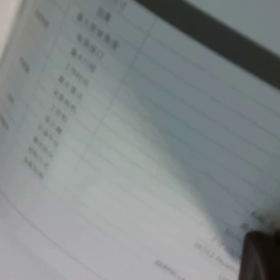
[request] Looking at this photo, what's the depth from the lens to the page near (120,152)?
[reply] about 5.2 in
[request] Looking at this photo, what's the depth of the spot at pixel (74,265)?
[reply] about 6.1 in
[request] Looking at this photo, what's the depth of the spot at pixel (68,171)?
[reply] about 5.7 in
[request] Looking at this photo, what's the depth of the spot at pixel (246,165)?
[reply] about 4.6 in
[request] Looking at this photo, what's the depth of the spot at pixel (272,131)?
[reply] about 4.4 in
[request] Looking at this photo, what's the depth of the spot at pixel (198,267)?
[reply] about 5.1 in
